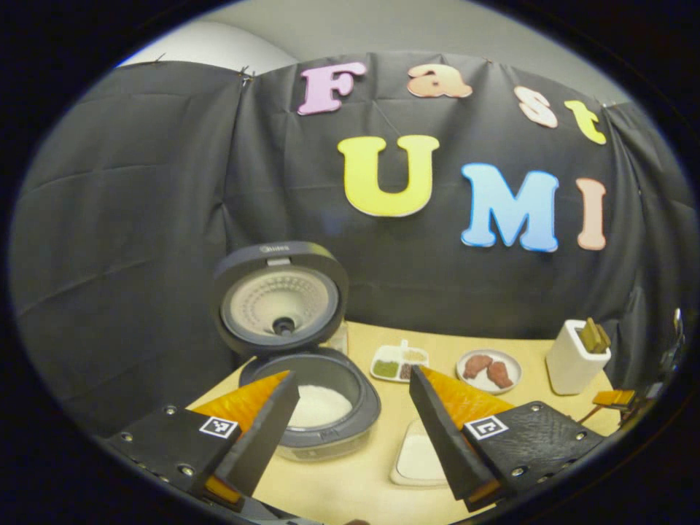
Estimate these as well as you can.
> Measured from the camera, is pixel 324,209 farther than pixel 321,301?
Yes
> 60 centimetres: is pixel 213,250 farther than that from the camera?
Yes
> I want to know how far pixel 506,141 is from the camera. Round it. Write numbers in words.
Fifty-nine centimetres
